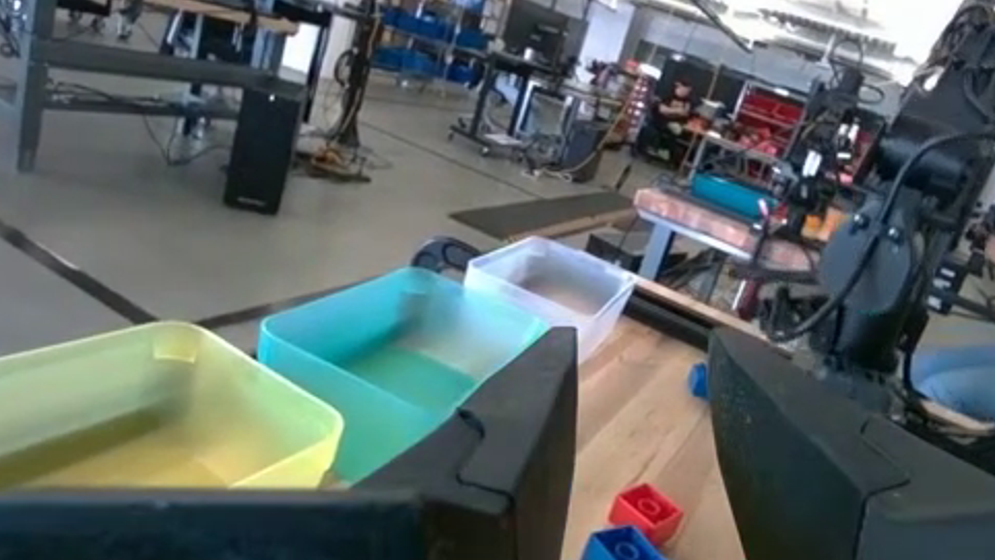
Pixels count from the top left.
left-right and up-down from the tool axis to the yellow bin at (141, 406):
Left: 25 centimeters, then down: 14 centimeters
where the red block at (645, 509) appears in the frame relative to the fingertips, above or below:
Below
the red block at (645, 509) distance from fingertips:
33 centimeters
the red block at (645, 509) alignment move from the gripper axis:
Right: 2 centimeters, then down: 23 centimeters
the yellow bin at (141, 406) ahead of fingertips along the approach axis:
20 centimeters
